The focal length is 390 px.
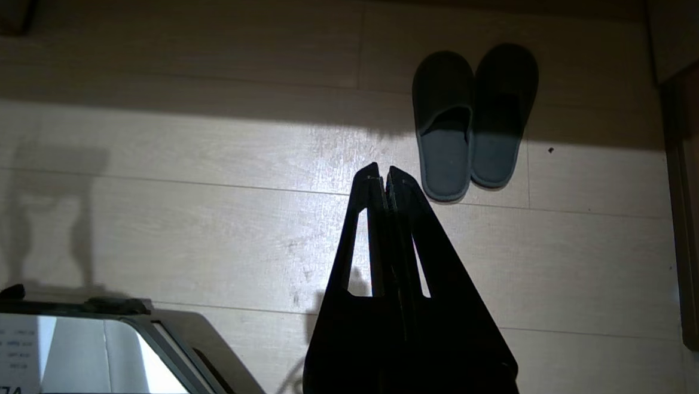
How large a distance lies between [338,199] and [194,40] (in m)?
0.402

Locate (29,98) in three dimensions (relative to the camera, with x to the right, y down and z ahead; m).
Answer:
(-0.565, -0.174, 0.681)

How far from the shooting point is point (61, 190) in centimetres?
64.7

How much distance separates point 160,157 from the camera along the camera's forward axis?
0.662m

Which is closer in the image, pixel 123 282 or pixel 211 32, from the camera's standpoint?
pixel 123 282

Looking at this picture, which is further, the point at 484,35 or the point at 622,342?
the point at 484,35

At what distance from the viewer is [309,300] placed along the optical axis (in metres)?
0.616

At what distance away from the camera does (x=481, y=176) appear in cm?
64.7

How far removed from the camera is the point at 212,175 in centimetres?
65.6

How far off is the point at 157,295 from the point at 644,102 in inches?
35.81

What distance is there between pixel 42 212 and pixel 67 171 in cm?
7.7

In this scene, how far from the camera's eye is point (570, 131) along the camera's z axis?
2.228 ft

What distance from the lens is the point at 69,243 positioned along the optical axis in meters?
0.628

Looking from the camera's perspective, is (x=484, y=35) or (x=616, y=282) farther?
(x=484, y=35)

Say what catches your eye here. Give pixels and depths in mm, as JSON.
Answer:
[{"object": "floor", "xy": [209, 227], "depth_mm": 638}, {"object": "slippers", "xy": [479, 121], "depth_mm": 654}]

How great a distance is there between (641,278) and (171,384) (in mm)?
698

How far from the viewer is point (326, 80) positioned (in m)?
0.695

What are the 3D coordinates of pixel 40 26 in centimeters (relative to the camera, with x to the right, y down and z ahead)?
(-57.3, -31.6, 71.3)
